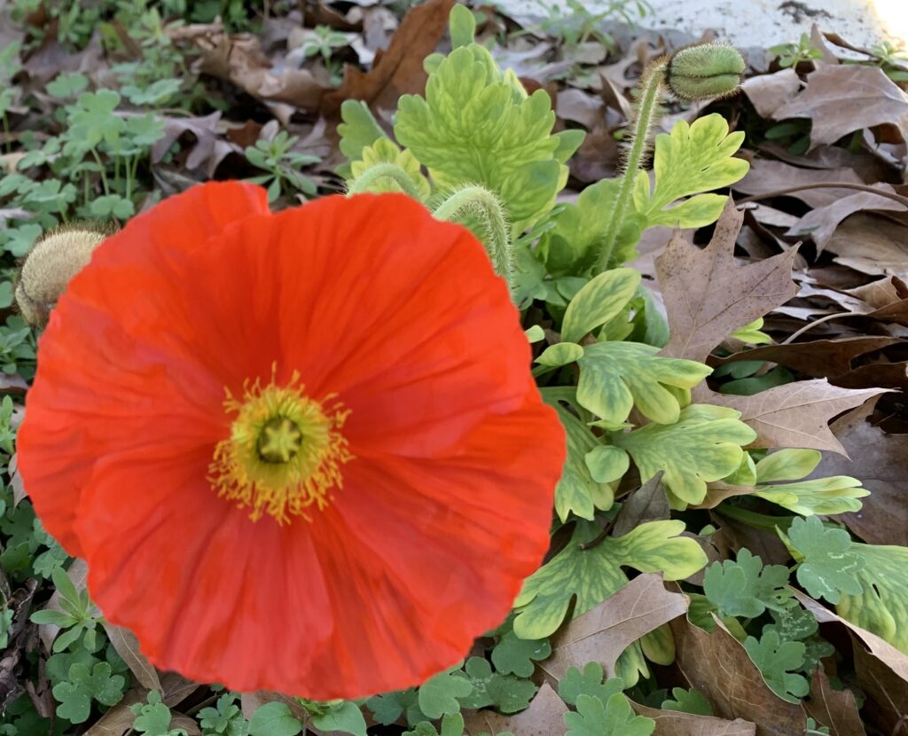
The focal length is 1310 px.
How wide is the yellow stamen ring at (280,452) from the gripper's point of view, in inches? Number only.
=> 0.9
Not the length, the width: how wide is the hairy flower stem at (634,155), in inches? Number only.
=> 0.1
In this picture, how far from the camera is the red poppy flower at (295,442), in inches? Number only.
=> 9.0
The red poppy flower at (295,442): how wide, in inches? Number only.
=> 3.4
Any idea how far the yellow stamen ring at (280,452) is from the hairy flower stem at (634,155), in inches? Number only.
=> 4.4
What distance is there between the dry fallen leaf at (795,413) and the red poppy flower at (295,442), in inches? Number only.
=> 4.3
